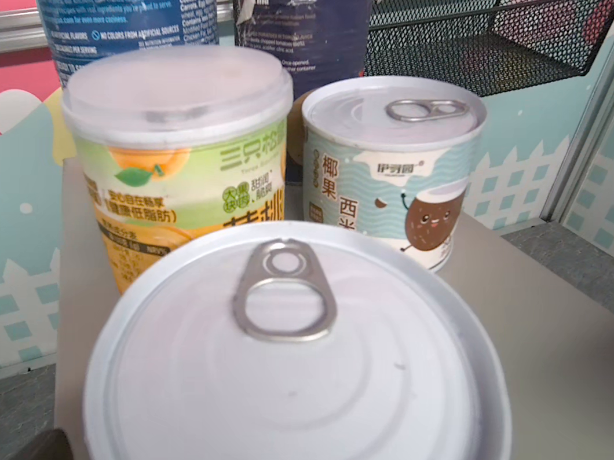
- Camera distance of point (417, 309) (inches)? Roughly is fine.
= 3
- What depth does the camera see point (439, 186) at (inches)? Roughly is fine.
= 6
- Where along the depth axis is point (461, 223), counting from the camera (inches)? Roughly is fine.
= 9
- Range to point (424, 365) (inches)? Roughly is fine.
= 3
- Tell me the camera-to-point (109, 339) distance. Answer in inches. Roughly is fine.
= 3
